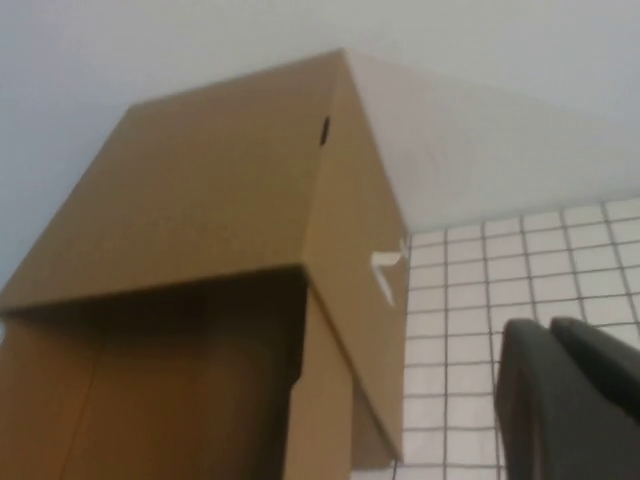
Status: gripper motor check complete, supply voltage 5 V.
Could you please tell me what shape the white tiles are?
Roughly square
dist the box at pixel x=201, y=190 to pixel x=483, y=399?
Around 345mm.
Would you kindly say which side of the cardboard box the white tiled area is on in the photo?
The white tiled area is to the right of the cardboard box.
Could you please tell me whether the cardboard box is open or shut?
The cardboard box is open, with its inside visible.
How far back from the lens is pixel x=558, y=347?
Around 102mm.
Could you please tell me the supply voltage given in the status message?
5 V
